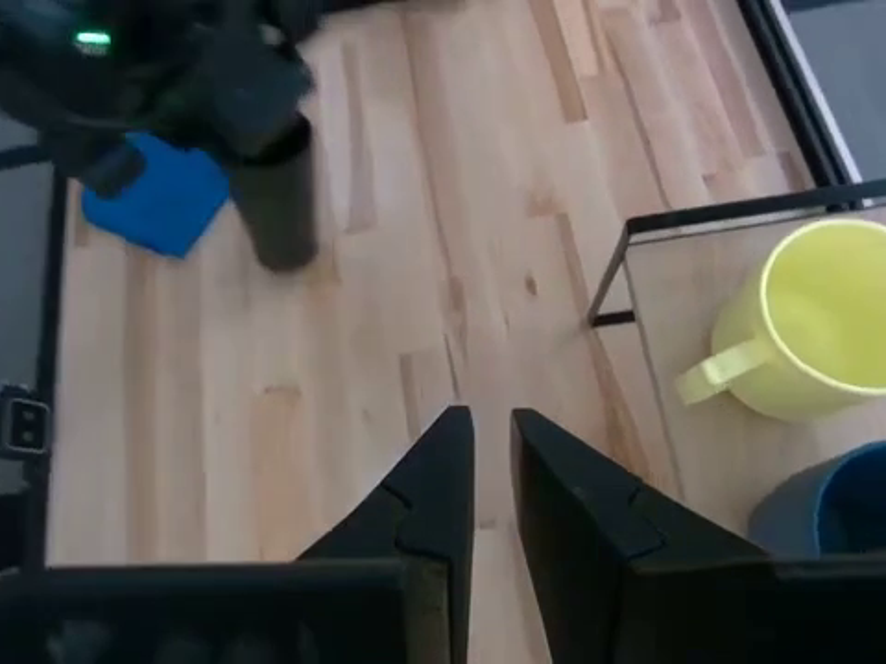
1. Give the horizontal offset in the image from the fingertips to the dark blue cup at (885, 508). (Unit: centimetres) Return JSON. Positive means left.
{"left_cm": -19.8}
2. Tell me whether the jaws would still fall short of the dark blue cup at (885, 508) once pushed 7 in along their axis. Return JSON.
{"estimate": false}
